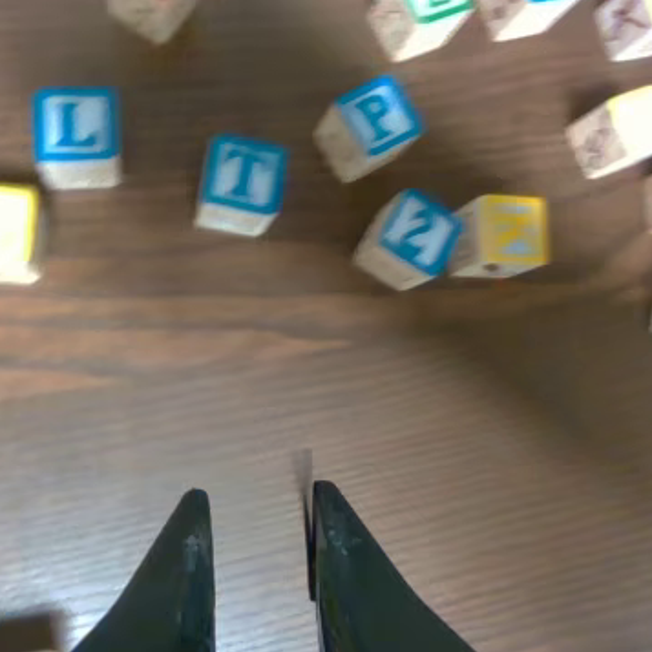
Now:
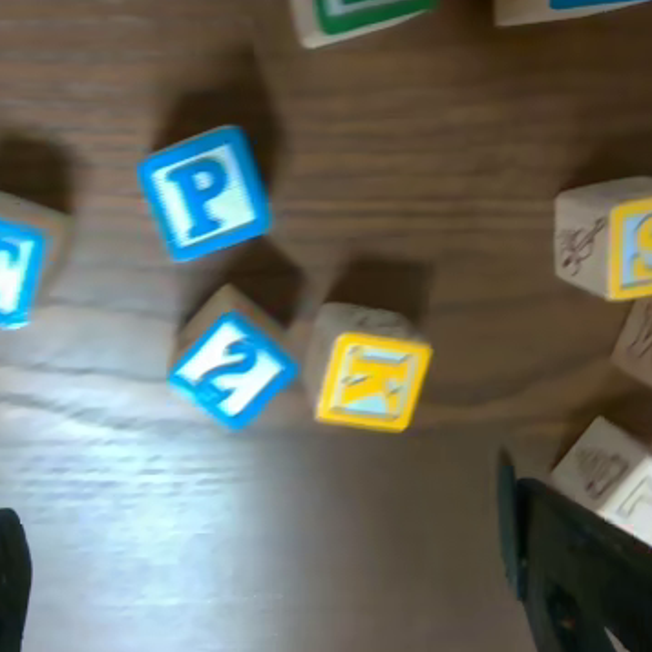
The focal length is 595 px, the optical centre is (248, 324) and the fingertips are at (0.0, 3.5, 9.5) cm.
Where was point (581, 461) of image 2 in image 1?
out of view
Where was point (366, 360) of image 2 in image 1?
[503, 213]
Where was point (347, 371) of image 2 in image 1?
[492, 224]
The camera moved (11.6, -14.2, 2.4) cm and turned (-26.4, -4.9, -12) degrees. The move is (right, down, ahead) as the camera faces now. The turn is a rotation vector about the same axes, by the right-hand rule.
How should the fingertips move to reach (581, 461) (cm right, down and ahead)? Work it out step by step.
Same point in image 1: out of view, so can't triangulate
Estimated depth ≈ 22.4 cm
Right of the camera ≈ 12.7 cm
Down from the camera ≈ 5.2 cm
From the fingertips = (right, down, depth) - fingertips = (12.7, 5.2, 22.4) - (0.0, 3.5, 9.5) = (12.7, 1.7, 12.9) cm
Between the fingers? no
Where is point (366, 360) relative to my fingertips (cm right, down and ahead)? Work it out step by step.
Same point in image 1: (503, 213)
Lens distortion: small
With the camera's turn undone = (503, 213) rotated by (26.4, 4.9, 12) degrees = (683, -52)
Shift in y = -52 - 360 = -412 px
Pixels from centre = -52 - 324 = -376 px
Depth = (focal length · move down - pixels from centre · move ahead) / shift = (595 · (-14.2) - (-376) · 2.4) / (-412) = (-8449 - (-902.4)) / (-412) = -7546.6 / (-412) = 18.3 cm
Right of the camera = (x - centre x) · depth / focal length = (366 - 248) · 18.3 / 595 = 3.6 cm
Down from the camera = (y - centre y) · depth / focal length = (360 - 324) · 18.3 / 595 = 1.1 cm
From the fingertips = (right, down, depth) - fingertips = (3.6, 1.1, 18.3) - (0.0, 3.5, 9.5) = (3.6, -2.4, 8.8) cm
Between the fingers? no
